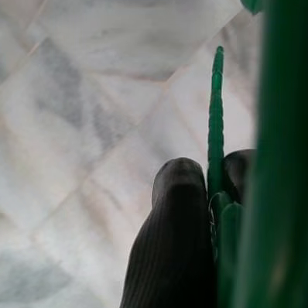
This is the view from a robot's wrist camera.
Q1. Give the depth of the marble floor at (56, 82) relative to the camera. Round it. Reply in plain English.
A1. Close to 0.70 metres.

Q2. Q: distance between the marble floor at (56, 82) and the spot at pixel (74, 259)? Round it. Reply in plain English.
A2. Straight line: 0.40 metres.

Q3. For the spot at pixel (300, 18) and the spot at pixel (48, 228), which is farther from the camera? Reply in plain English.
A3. The spot at pixel (48, 228) is further away.

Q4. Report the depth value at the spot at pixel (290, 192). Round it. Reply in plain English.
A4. It's roughly 0.09 metres from the lens.

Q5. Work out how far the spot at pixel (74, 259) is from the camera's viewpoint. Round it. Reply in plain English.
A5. Its depth is about 0.75 metres.

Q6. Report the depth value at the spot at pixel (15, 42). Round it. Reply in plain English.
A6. That's 0.70 metres.

